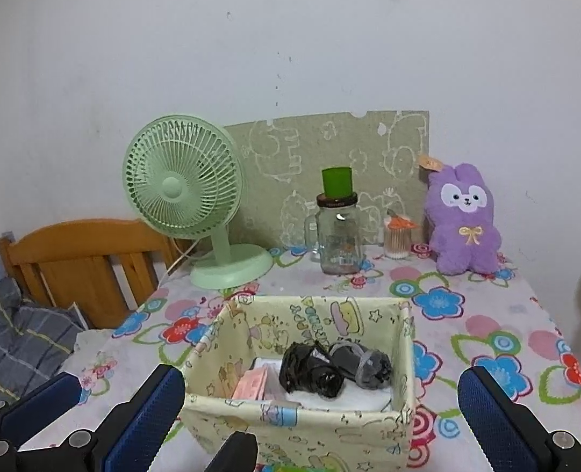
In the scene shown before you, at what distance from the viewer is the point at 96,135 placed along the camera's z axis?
29.63 inches

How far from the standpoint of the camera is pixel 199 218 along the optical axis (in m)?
0.534

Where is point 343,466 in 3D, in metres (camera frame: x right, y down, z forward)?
(0.041, 0.192, 0.226)

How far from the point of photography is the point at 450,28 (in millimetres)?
510

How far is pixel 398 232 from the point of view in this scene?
602 millimetres

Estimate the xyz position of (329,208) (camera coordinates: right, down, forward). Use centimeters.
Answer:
(6.6, -4.7, 56.0)

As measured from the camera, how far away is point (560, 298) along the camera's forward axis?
64.0 centimetres

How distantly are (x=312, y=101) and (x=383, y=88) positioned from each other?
14.4cm

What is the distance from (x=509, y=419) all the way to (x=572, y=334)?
0.979m

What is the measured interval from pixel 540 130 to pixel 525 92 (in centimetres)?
9.0

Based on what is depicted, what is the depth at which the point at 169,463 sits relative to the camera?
0.266 meters

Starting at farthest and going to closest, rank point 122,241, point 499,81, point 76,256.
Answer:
point 76,256
point 122,241
point 499,81

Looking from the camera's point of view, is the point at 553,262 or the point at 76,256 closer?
the point at 553,262

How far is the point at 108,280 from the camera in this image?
88.8 cm

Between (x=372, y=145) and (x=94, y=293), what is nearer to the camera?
(x=372, y=145)

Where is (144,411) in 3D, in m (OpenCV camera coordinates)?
(-0.041, 0.046, 0.075)

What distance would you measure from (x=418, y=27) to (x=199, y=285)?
0.674 metres

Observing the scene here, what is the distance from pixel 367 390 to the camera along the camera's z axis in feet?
0.972

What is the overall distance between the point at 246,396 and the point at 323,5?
26.97 inches

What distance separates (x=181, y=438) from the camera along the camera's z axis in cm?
29.6

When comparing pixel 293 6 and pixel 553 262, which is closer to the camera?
pixel 293 6

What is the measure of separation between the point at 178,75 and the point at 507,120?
0.713 meters

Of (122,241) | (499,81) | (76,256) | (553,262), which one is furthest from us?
(76,256)
